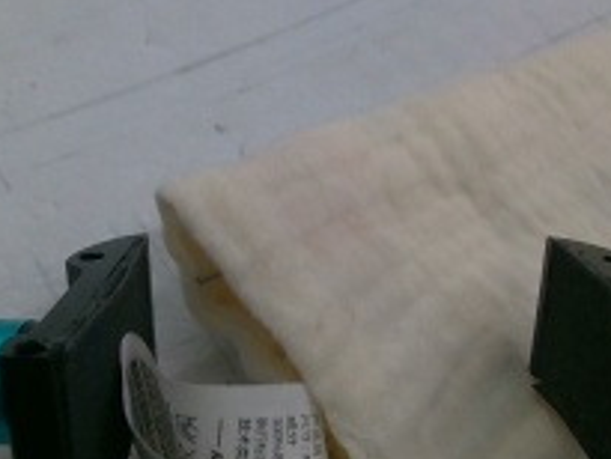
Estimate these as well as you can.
How much farther from the viewer is pixel (299, 84) than pixel (385, 165)?
3 cm
Given pixel (570, 230) and pixel (230, 153), return the one farther from the camera.
pixel (230, 153)
Pixel (481, 454) closer than 21 cm to the lens?
yes
Find the distance between pixel (269, 400) and the camera.
8 cm
What is the Euclidean distance between pixel (570, 230) and pixel (281, 228)?
5 cm
Determine whether pixel (281, 228) is positioned at a distance of less than 20 cm from the camera.
yes
